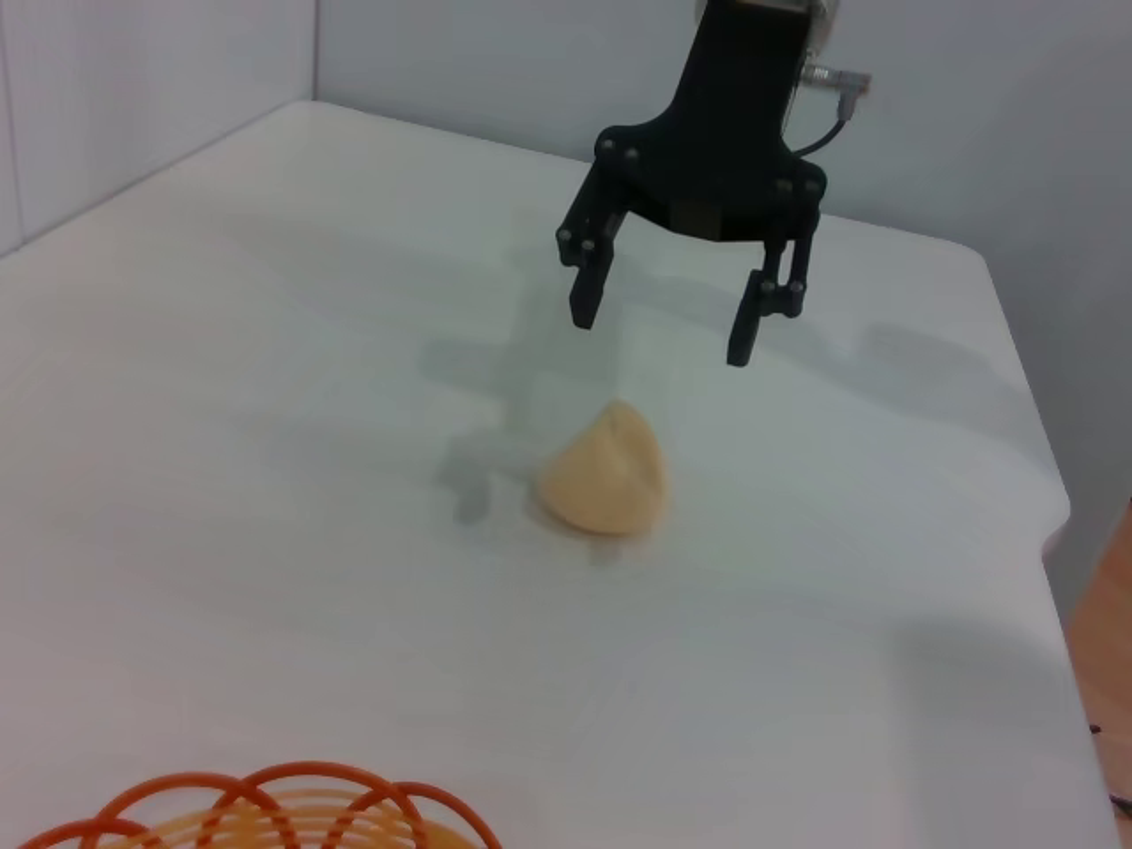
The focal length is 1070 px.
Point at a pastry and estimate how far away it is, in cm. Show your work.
Position in the image: (605, 471)
Opposite edges: (568, 525), (657, 439)
Size in the image = √((657 - 568)² + (525 - 439)²) = 124 px
Actual size ≈ 5.5 cm
Depth = focal length · actual size / size in the image = 1070 · 5.5 / 124 = 47.5 cm
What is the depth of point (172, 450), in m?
0.47
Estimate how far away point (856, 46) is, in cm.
83.0
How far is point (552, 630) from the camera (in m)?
0.42
